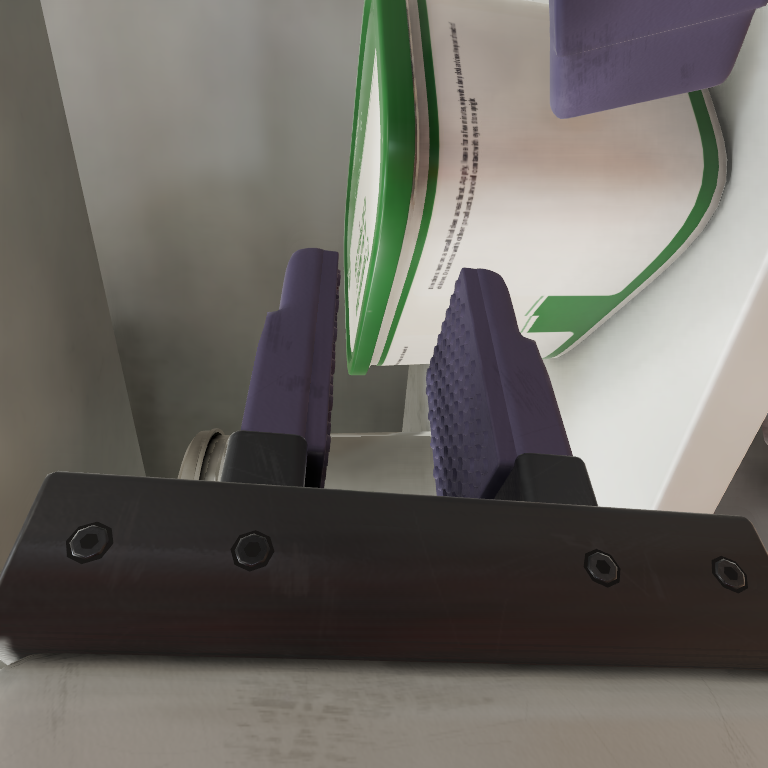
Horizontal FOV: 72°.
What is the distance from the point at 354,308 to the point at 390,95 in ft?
0.424

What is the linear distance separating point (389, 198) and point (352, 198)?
131 millimetres

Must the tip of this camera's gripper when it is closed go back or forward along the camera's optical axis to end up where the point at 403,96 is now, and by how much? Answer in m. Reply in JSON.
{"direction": "forward", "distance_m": 0.020}

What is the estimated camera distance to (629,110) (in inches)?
6.82

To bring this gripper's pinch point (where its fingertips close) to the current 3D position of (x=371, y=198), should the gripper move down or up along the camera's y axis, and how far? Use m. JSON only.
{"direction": "up", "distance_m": 0.052}

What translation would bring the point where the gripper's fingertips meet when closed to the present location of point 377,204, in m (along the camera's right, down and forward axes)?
(-0.003, -0.040, 0.033)

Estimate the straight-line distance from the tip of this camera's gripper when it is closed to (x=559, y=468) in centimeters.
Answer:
6.2

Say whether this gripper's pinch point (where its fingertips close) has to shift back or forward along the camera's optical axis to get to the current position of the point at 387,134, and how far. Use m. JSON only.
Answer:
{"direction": "forward", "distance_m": 0.018}

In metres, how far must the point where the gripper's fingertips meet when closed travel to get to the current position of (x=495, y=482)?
0.056

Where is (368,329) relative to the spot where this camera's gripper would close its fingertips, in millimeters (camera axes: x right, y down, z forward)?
(-8, -8, 98)

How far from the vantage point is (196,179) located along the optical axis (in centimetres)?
72.9

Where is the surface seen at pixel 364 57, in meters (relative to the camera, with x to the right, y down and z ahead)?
(-0.008, -0.132, 0.214)

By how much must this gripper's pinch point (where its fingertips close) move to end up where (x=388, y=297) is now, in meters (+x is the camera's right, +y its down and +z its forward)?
(0.001, -0.018, 0.072)

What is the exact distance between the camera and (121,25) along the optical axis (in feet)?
2.069

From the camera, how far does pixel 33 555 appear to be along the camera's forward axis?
0.057 m

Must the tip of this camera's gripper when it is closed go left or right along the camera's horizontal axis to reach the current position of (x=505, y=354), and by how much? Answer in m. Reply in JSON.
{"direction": "right", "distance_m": 0.022}

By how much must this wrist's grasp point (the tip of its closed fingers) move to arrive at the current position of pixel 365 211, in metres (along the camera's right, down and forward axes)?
(-0.008, -0.054, 0.083)

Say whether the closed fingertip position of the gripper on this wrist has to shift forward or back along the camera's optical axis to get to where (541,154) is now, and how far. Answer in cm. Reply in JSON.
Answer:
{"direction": "forward", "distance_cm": 3.3}

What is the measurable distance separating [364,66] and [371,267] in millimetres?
93

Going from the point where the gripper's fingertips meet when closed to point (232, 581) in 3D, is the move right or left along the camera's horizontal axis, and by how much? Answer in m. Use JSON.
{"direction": "left", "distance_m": 0.018}
